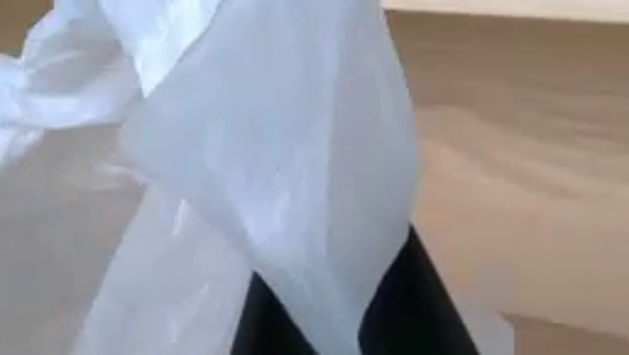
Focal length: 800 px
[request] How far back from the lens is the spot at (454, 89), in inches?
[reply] 14.4 inches
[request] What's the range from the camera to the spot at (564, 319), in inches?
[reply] 15.1 inches
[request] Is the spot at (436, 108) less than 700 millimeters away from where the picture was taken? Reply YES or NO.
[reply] YES
